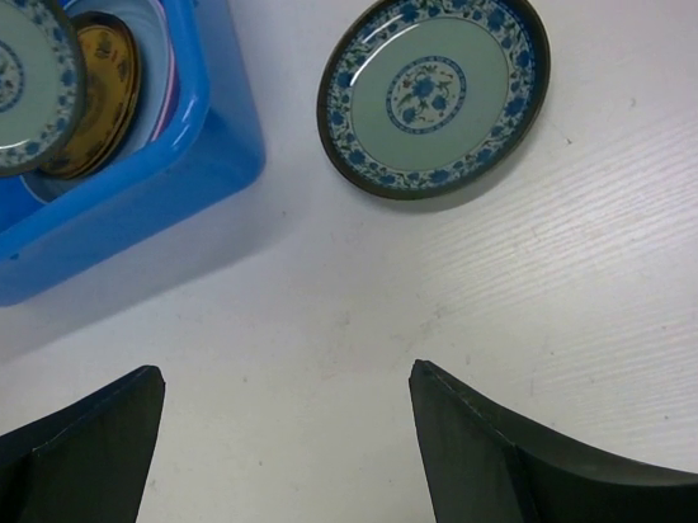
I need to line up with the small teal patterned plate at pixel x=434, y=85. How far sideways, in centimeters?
Right: 9.5cm.
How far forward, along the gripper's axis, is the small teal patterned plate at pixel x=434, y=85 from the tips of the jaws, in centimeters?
Around 24.8cm.
